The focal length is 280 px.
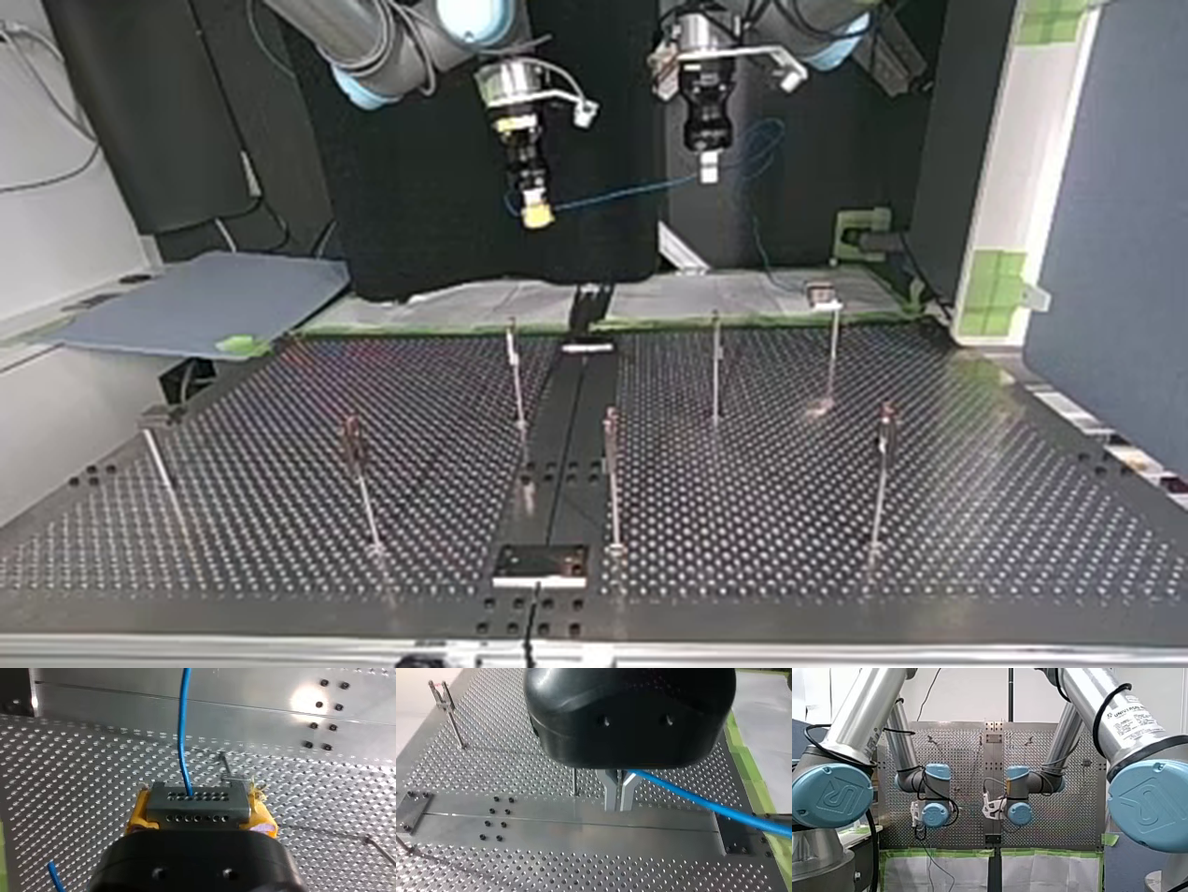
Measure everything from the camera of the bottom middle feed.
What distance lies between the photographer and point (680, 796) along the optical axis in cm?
61.1

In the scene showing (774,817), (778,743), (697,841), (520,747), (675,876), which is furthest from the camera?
(778,743)

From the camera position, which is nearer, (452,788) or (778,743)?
(452,788)

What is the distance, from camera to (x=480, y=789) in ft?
1.967

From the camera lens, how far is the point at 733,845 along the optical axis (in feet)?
1.749

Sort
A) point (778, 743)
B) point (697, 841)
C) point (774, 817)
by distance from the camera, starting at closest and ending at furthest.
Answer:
point (697, 841) < point (774, 817) < point (778, 743)

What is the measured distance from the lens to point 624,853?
20.34 inches

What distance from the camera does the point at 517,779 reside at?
24.52 inches

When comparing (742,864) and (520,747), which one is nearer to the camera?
(742,864)

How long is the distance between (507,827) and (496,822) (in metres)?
0.026

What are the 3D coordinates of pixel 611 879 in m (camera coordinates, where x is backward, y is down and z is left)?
(-0.483, 0.158, -0.025)

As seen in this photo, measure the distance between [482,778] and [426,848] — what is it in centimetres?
17.9

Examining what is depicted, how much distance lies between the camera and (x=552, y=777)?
0.632 metres

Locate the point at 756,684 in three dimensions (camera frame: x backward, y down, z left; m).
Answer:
(-0.949, -0.340, -0.532)

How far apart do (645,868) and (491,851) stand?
0.274 m

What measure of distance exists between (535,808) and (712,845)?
34.9cm

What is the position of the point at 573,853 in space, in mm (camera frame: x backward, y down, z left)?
(-513, 121, 40)

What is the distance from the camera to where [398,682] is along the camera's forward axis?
1652 mm

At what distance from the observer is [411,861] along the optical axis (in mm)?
489

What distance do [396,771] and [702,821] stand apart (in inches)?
25.94

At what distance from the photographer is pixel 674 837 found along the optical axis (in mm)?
544

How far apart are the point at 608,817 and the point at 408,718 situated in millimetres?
1819

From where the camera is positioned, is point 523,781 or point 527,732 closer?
point 523,781
